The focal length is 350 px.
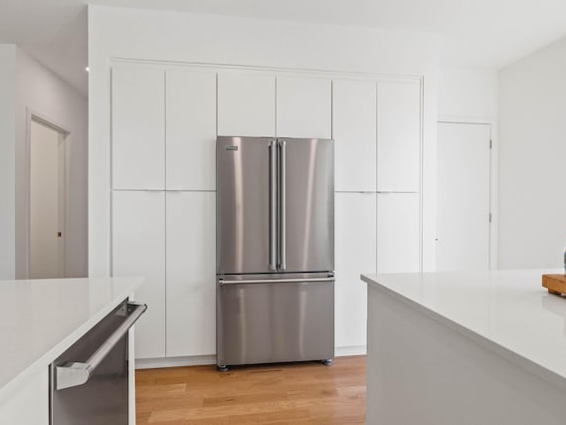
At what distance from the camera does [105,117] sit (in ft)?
8.37

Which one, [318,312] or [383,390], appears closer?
[383,390]

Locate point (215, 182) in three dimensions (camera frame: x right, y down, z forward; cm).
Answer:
(-52, -23, 268)

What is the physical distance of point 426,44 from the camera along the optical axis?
2973 millimetres

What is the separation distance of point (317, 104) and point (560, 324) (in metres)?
2.29

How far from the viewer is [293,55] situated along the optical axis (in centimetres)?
278

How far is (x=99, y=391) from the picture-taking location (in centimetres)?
101

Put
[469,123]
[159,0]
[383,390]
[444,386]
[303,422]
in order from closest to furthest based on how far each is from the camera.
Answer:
[444,386], [383,390], [303,422], [159,0], [469,123]

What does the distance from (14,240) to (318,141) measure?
113 inches

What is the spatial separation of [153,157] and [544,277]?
2432 millimetres

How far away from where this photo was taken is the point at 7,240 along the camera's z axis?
10.2ft

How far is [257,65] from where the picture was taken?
273 centimetres

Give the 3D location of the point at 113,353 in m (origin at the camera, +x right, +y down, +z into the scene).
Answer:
(-0.56, 0.47, 1.14)

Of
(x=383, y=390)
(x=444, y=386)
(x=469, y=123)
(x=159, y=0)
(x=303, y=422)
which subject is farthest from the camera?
(x=469, y=123)

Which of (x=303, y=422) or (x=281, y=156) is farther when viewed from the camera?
(x=281, y=156)

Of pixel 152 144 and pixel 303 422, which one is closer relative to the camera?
pixel 303 422

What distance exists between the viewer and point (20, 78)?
3217mm

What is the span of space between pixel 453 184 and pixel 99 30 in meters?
3.48

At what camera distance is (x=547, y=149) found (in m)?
3.20

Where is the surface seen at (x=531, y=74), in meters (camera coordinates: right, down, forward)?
(2.36, -1.31, 3.33)

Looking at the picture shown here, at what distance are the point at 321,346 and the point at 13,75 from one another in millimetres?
3629

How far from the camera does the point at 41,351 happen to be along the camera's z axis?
0.69 metres

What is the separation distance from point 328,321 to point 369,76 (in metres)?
2.03
